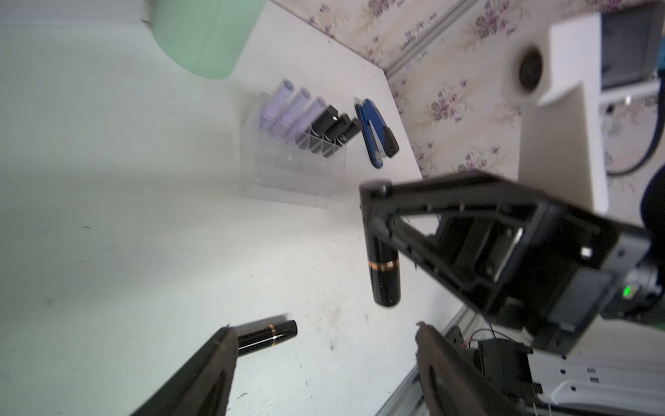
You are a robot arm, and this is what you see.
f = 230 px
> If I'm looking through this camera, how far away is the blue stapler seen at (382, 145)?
Around 51.8 centimetres
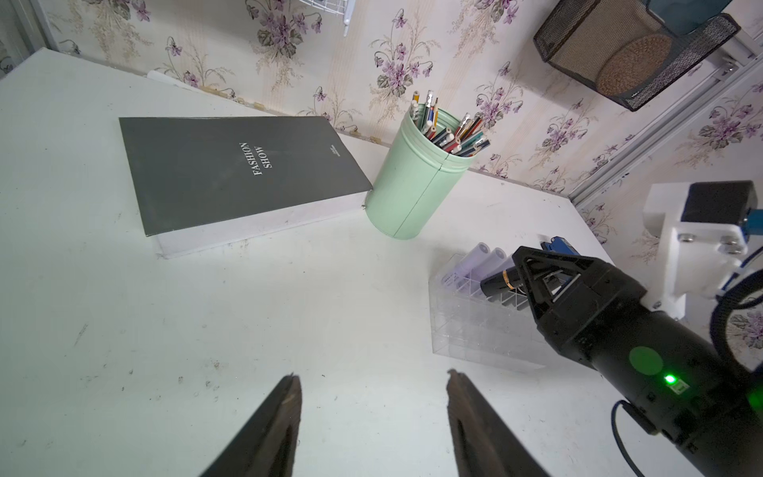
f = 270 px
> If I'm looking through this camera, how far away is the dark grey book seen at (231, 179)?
Around 31.8 centimetres
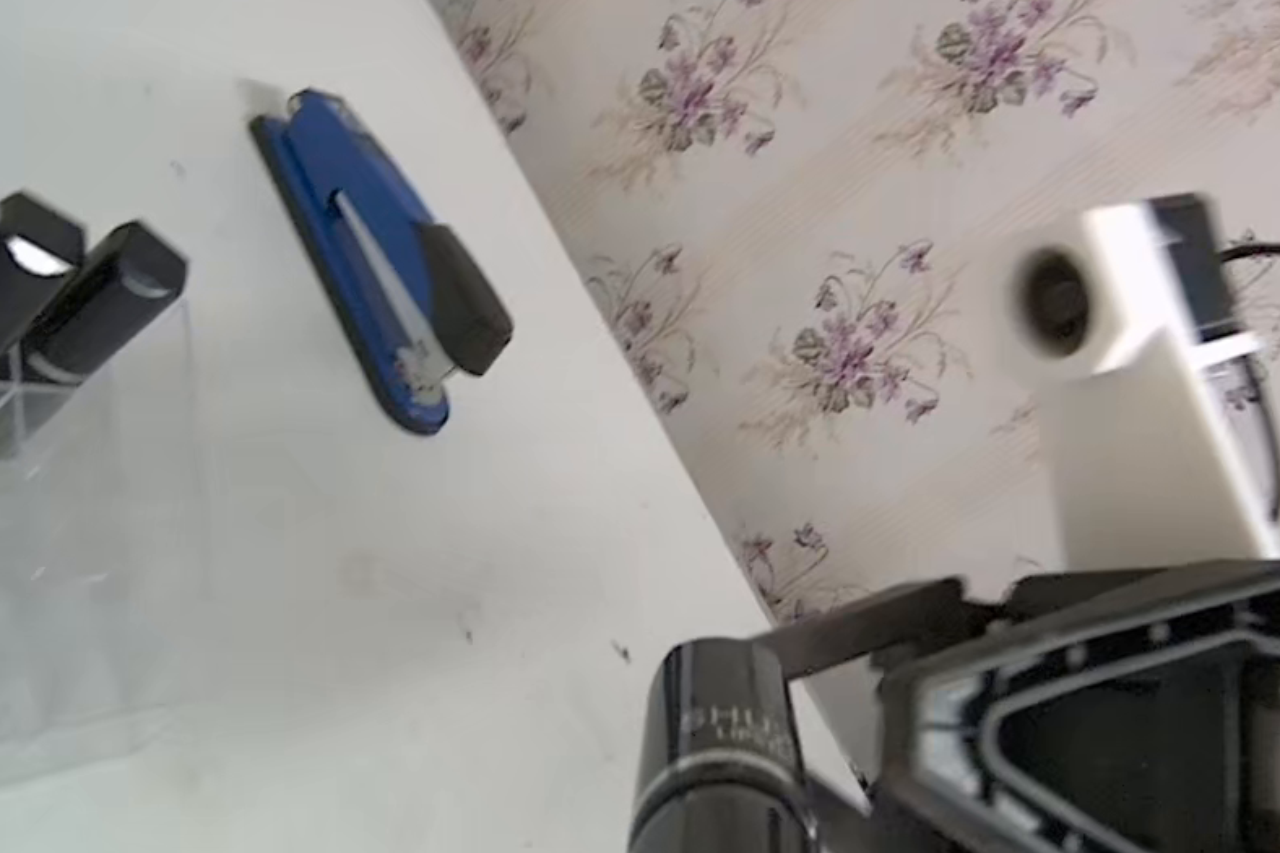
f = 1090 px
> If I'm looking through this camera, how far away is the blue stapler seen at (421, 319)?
Around 48.2 centimetres
